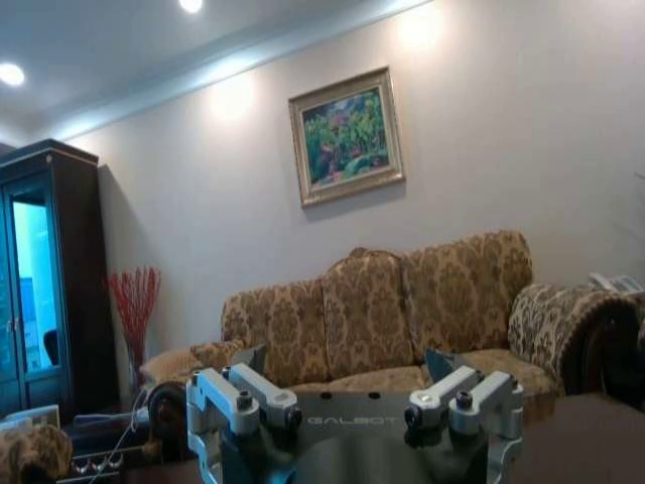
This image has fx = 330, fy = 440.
### I want to know how far point (324, 312) is from the camera. (in metres)
2.1 metres

### I want to know how far point (337, 73) is from the camera. (in metres)
2.5 metres

### I want to know how far point (502, 332) is from the camera. (in metres)
1.8 metres

### I want to know how far point (33, 73) is from the camera. (in metres)
2.6 metres

### I want to know how far point (235, 323) is from the camera. (in metres)
2.2 metres

### I want to know how far point (316, 87) is from the camera. (in metres)
2.5 metres

### What is the distance between the camera and point (36, 405) in metres?
2.4 metres

### Length of the straight line joining point (324, 312) and point (36, 405) in metres?
2.2 metres

